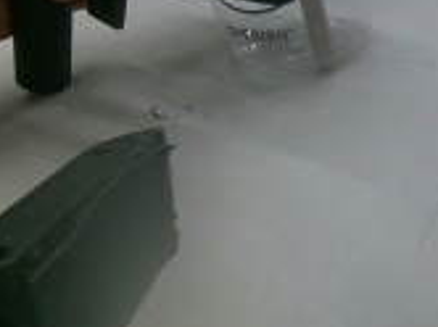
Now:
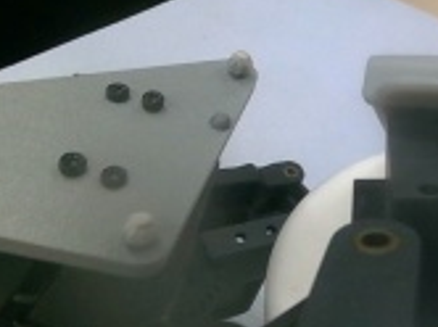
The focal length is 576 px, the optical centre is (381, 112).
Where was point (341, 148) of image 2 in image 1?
out of view
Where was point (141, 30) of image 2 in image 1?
out of view
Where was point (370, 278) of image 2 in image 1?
on the gripper
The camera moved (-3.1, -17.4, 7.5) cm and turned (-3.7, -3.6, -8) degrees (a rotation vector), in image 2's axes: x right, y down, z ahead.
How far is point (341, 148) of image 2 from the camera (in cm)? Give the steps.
In image 1: out of view, so can't triangulate
Depth ≈ 32.8 cm
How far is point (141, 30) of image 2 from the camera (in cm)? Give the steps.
In image 1: out of view, so can't triangulate
Depth ≈ 44.3 cm
